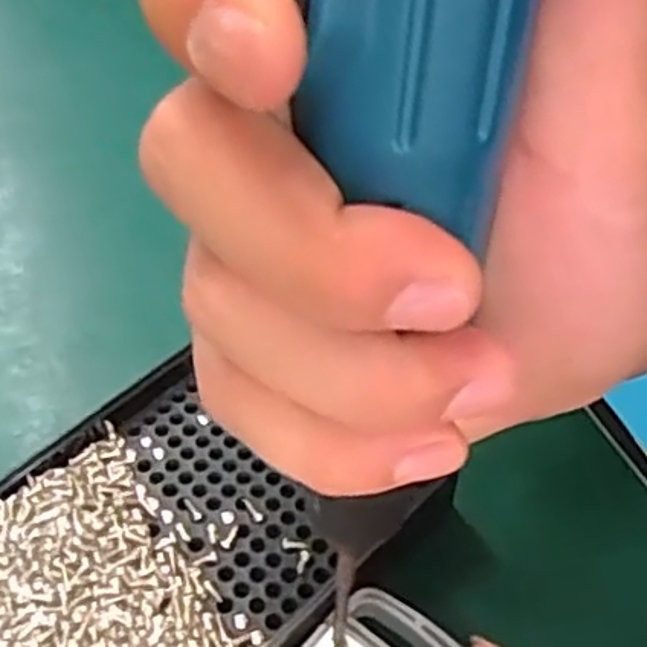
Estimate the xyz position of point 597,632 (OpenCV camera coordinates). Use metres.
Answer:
(0.074, 0.084, 0.249)

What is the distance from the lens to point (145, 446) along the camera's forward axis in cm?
26.1

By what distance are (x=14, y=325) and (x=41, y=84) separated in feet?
0.519

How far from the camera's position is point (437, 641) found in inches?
8.95

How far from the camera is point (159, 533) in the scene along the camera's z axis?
0.795 ft

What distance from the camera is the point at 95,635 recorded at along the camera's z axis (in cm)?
21.4

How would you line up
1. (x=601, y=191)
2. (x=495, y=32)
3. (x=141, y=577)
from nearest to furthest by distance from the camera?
(x=495, y=32) < (x=601, y=191) < (x=141, y=577)

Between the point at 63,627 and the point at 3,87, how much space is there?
0.940 feet

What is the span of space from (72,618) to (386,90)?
0.163 meters

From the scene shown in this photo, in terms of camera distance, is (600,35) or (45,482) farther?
(45,482)

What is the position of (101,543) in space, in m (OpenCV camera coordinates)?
(-0.061, 0.060, 0.233)

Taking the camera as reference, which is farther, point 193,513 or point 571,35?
point 193,513

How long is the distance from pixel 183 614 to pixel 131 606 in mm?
13

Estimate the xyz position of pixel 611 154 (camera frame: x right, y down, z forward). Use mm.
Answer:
(42, -25, 133)

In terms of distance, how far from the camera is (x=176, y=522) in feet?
0.803

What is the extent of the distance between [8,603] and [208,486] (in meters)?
0.064

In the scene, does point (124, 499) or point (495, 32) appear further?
point (124, 499)

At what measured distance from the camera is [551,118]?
0.427ft

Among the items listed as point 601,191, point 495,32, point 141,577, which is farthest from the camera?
point 141,577

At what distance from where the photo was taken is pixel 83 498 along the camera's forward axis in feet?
0.801

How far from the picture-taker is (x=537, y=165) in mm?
133

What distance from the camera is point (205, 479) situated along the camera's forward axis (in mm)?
254

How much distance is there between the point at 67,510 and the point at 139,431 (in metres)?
0.037
